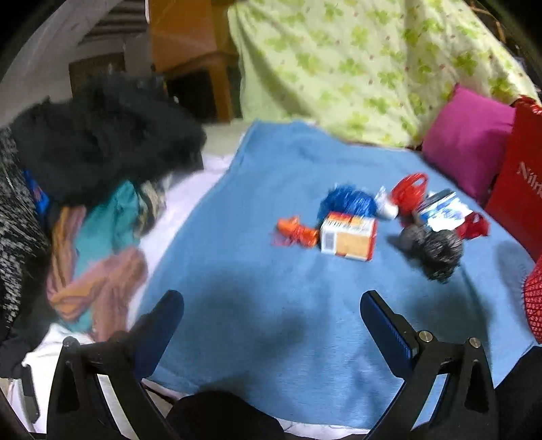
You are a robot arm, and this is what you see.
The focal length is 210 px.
What gripper opening do I need for the orange wrapper seen at (295, 234)?
=> 37 mm
